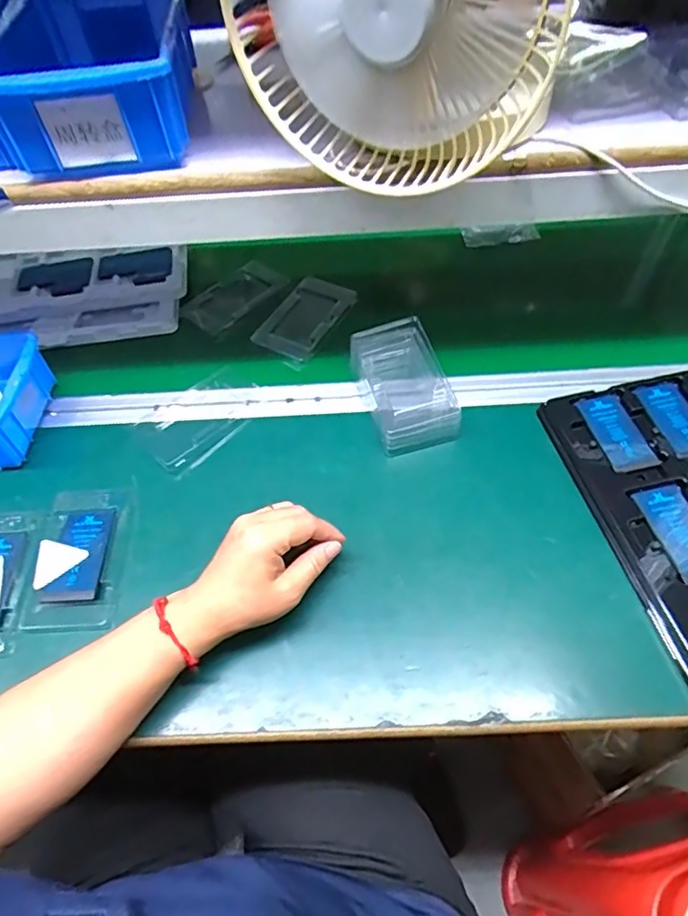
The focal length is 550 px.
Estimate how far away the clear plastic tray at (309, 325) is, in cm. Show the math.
Endpoints: (334, 283), (275, 354)
Real span ~ 10.7 cm
Apparent span = sqrt((334 - 275)**2 + (354 - 283)**2) = 92 px
Depth = focal length * real span / apparent span = 550 * 10.7 / 92 = 64.0 cm
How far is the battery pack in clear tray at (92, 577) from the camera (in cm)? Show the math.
Endpoints: (90, 491), (64, 632)
Real span ~ 12.6 cm
Apparent span = sqrt((90 - 64)**2 + (632 - 491)**2) = 143 px
Depth = focal length * real span / apparent span = 550 * 12.6 / 143 = 48.5 cm
